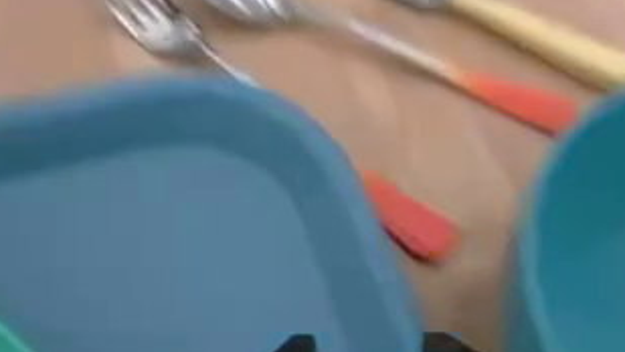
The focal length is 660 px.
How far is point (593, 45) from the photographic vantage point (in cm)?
31.4

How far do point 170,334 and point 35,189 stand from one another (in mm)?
78

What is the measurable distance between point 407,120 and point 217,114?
0.279 feet

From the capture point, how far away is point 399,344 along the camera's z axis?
0.696 ft

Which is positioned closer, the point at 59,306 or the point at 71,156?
the point at 59,306

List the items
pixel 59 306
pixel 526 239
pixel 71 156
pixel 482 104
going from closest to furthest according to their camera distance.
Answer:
pixel 526 239, pixel 59 306, pixel 71 156, pixel 482 104

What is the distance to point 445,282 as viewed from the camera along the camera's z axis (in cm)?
25.3

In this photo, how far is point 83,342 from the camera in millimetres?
218

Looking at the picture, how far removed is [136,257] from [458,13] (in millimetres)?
197

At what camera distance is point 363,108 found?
0.291 metres

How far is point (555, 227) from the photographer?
0.223 meters

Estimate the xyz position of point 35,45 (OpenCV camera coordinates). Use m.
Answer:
(-0.118, -0.055, 0.283)

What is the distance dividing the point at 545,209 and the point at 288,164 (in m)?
0.095

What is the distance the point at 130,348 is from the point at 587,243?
17.1 cm

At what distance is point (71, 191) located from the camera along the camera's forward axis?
0.812ft

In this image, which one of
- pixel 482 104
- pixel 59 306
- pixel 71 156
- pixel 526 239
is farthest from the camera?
pixel 482 104

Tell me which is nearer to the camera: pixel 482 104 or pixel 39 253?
pixel 39 253

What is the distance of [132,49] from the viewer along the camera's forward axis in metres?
0.289

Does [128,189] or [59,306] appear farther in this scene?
[128,189]

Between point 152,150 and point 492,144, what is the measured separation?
0.477 feet

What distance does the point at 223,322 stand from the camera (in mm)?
229

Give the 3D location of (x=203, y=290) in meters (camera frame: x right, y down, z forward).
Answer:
(-0.040, 0.042, 0.235)

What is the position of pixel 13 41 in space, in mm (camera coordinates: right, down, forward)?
(-127, -57, 282)
